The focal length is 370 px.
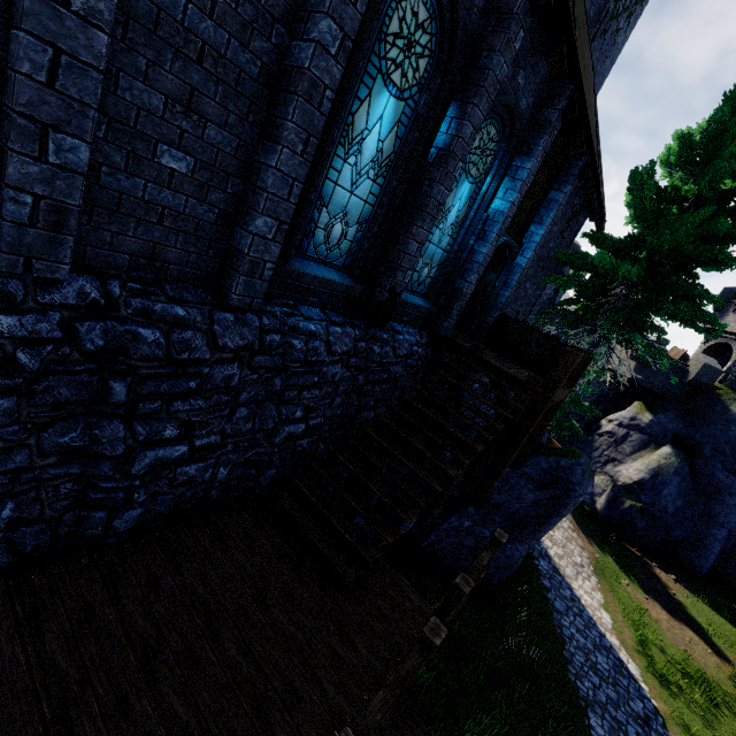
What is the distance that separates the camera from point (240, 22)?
344 centimetres

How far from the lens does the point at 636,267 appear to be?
37.3 ft

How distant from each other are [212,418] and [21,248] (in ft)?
8.55

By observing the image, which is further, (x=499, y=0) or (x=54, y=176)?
(x=499, y=0)

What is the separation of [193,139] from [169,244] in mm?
1071

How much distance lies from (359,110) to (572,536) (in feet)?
70.3

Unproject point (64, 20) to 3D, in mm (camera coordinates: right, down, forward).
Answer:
(-1985, -2278, 2410)

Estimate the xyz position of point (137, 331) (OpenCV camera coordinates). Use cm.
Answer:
(-230, -36, 368)

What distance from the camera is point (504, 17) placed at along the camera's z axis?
17.9 ft

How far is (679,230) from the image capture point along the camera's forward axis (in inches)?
405

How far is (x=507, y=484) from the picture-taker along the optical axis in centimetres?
1120

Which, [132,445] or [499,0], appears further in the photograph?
[499,0]

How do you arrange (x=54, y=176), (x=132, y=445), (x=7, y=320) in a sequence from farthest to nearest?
1. (x=132, y=445)
2. (x=7, y=320)
3. (x=54, y=176)

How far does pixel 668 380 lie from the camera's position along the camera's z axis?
2602 cm

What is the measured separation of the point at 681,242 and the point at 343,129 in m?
10.9

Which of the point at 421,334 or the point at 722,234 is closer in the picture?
the point at 421,334

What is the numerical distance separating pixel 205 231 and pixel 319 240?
5.86 feet

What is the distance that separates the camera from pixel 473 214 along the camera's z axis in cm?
819

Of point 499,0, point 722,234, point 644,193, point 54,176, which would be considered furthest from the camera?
point 644,193

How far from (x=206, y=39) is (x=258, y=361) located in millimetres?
3313

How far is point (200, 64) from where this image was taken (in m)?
3.39

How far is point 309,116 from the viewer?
3.92m

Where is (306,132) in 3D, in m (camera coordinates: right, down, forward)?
(-0.67, -2.55, 3.99)
